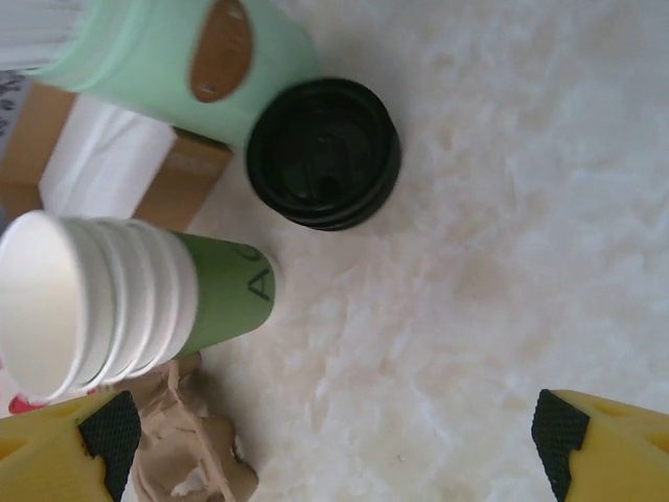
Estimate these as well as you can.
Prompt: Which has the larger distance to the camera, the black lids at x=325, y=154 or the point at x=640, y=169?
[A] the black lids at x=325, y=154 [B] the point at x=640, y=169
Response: A

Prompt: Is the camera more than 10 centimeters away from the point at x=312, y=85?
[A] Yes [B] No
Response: A

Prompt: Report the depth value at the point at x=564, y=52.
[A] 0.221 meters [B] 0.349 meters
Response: A

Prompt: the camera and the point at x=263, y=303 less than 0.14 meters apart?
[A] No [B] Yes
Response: A

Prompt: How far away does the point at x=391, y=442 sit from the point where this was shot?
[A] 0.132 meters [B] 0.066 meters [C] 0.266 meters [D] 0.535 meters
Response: C

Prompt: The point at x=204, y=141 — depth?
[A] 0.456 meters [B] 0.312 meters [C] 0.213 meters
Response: B

